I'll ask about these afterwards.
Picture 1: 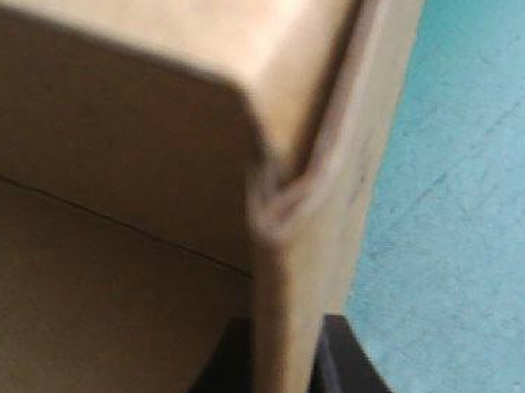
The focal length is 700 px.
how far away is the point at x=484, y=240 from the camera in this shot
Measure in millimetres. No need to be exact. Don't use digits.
two hundred eighty-seven millimetres
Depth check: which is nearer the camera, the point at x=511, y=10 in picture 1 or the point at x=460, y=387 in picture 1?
the point at x=460, y=387 in picture 1
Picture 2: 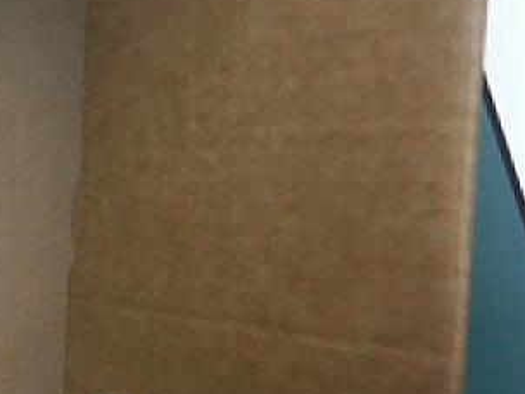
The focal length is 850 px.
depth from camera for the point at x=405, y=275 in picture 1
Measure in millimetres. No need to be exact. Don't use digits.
two hundred seventy-eight millimetres
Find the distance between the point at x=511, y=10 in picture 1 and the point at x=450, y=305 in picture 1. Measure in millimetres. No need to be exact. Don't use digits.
one hundred sixty-five millimetres
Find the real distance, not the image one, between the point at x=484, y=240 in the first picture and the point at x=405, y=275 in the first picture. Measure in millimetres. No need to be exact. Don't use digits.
thirty-eight millimetres
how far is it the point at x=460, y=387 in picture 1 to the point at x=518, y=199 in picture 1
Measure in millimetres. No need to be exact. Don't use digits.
eighty-seven millimetres
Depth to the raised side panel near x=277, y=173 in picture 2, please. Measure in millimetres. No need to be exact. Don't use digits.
one hundred sixty-eight millimetres
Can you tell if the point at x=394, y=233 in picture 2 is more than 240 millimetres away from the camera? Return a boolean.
false
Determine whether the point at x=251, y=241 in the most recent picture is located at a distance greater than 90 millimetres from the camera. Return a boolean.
true
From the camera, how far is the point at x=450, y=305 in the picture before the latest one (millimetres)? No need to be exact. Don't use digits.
two hundred seventy-three millimetres
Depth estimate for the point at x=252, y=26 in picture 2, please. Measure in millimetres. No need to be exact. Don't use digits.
one hundred seventy-six millimetres
